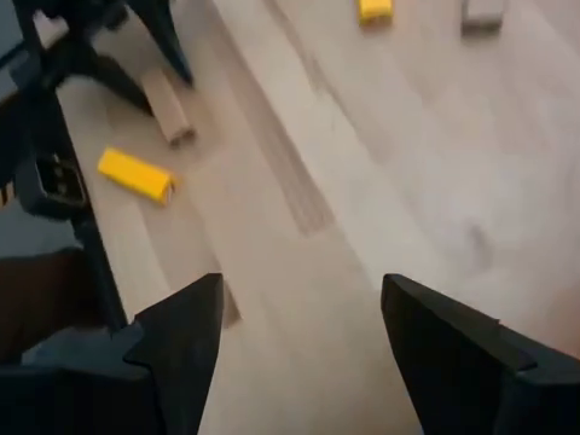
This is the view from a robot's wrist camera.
Could you tell me how far apart the surface at (425, 41) and the surface at (351, 128) really are?
[1] 12 centimetres
[2] 8 centimetres
[3] 4 centimetres
[4] 6 centimetres
[2]
In this picture, how far from the camera is the surface at (351, 128)?
[1] 29 centimetres
[2] 15 centimetres
[1]
Do you think the surface at (22, 192) or the surface at (539, 169) is closer to the camera?
[1] the surface at (539, 169)
[2] the surface at (22, 192)
[1]
Quick one: depth of the surface at (371, 161)?
[1] 28 centimetres
[2] 17 centimetres
[1]
Identify the one closer to the camera: the surface at (170, 154) or the surface at (361, 167).
[1] the surface at (170, 154)
[2] the surface at (361, 167)
[2]
Is the surface at (425, 41) more than 10 centimetres from where the picture was taken?
[1] Yes
[2] No
[1]
Let me check the distance from the surface at (170, 154) to the surface at (361, 167).
[1] 33 centimetres
[2] 16 centimetres
[3] 4 centimetres
[4] 8 centimetres
[2]
